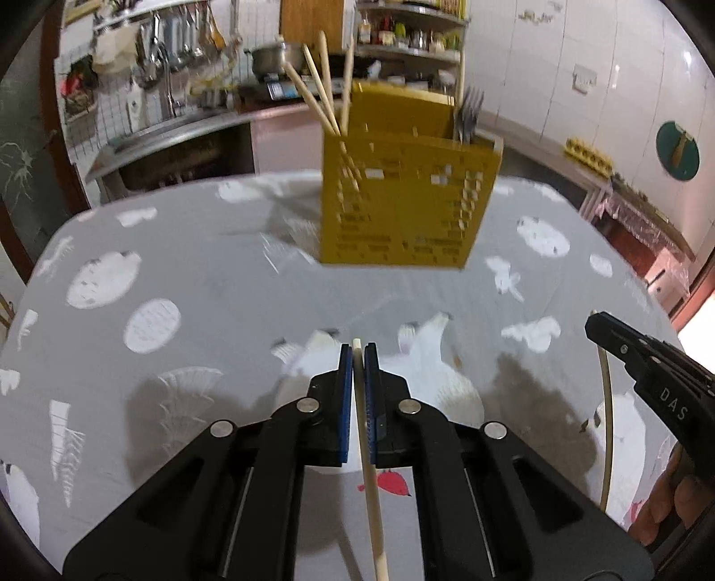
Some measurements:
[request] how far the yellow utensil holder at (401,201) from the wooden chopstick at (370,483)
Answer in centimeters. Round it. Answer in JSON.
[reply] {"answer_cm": 20}
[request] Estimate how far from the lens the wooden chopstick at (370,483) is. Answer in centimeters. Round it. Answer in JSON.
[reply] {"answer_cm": 9}
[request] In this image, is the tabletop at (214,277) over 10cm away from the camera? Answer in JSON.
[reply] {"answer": true}
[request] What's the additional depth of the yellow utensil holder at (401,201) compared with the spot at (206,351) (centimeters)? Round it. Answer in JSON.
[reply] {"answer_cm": 3}
